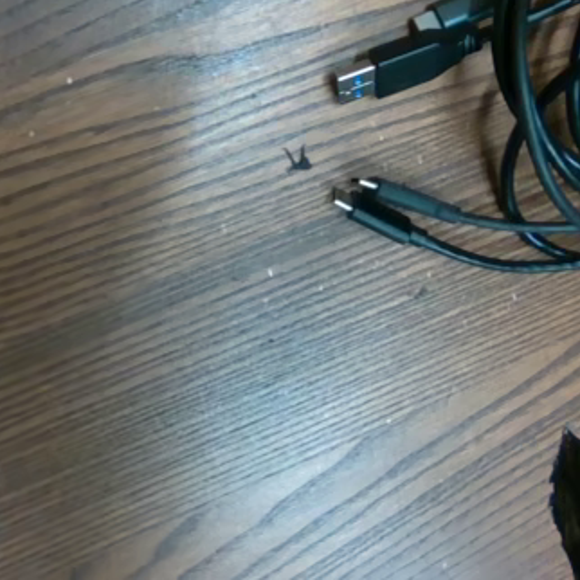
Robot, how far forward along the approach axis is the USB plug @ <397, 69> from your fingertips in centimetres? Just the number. 12.0
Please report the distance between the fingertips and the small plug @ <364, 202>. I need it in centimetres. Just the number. 11.5
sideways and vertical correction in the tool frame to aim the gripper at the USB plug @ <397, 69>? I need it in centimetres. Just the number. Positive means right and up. (+3.7, +4.4)
